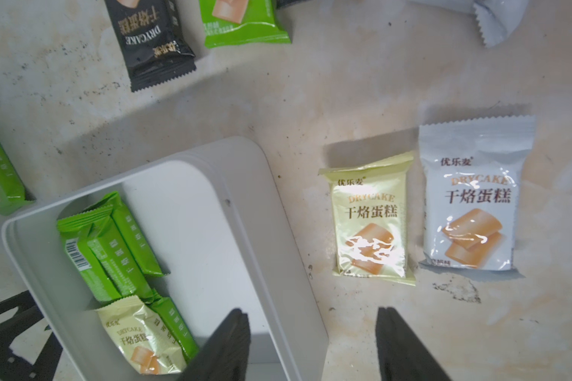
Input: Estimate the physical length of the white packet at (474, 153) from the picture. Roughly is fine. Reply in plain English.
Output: Around 3 in long.
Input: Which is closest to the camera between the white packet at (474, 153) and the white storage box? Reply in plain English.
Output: The closer one is the white packet.
